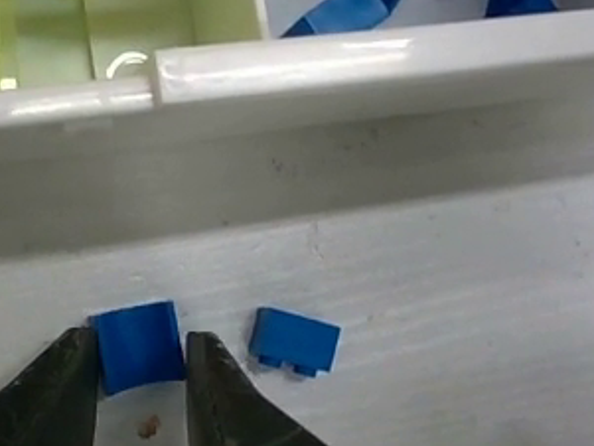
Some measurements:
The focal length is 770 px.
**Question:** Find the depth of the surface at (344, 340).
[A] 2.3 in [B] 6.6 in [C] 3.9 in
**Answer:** [B] 6.6 in

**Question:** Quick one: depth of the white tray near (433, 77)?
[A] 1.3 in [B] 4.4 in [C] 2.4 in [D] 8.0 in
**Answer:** [B] 4.4 in

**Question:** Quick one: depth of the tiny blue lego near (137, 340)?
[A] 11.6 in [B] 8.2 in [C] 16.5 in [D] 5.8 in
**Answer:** [D] 5.8 in

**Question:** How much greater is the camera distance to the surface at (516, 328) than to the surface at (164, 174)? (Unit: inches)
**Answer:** 1.0 in.

